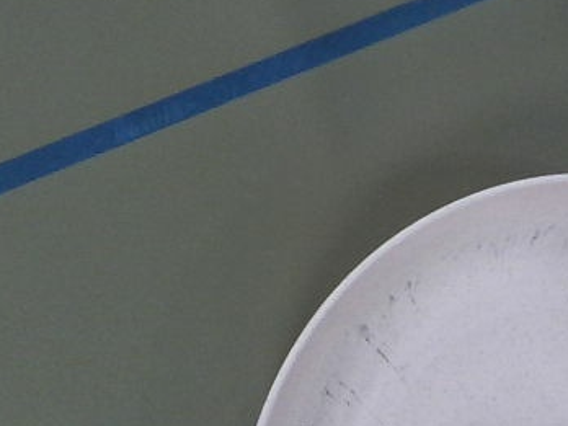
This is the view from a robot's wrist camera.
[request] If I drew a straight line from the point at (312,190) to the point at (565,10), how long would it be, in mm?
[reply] Just about 115 millimetres.
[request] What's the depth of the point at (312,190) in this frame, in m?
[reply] 0.266 metres, roughly.
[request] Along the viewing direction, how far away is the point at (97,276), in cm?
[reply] I'd say 26.0 centimetres.
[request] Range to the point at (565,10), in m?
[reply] That's 0.272 metres.
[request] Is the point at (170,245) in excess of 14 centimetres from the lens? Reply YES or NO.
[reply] YES
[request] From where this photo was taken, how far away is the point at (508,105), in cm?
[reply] 27.1 centimetres, roughly.
